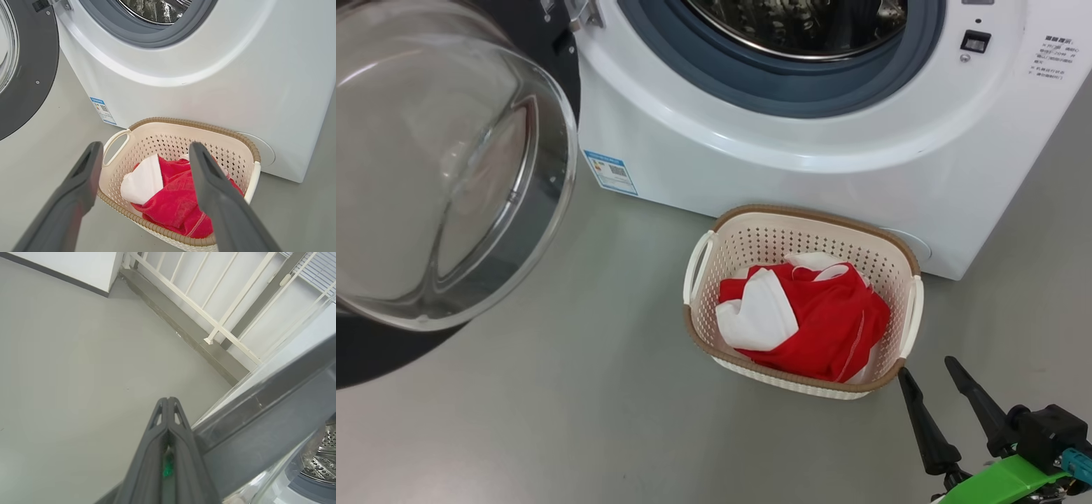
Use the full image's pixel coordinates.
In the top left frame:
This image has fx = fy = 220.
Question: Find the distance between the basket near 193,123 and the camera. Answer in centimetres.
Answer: 46.1 cm

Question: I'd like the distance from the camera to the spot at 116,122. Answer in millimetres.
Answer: 675 mm

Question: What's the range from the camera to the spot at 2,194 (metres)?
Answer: 0.618 m

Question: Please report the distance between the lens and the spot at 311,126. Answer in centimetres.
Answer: 33.9 cm

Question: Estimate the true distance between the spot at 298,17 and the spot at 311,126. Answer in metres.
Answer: 0.161 m

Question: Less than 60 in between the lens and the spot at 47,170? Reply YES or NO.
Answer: YES

